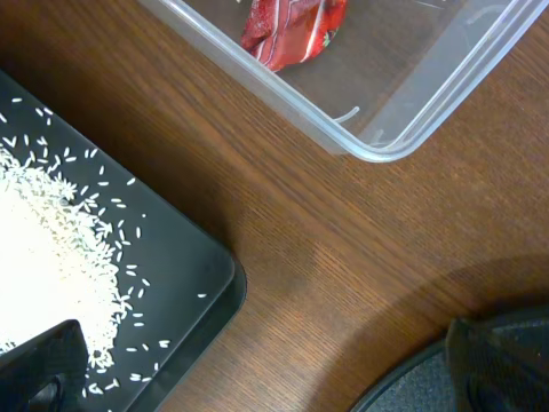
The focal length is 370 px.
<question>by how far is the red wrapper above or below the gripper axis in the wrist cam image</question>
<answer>0.07 m up</answer>
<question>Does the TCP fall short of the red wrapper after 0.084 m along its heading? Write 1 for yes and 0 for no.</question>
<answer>1</answer>
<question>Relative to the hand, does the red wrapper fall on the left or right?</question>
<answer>right</answer>
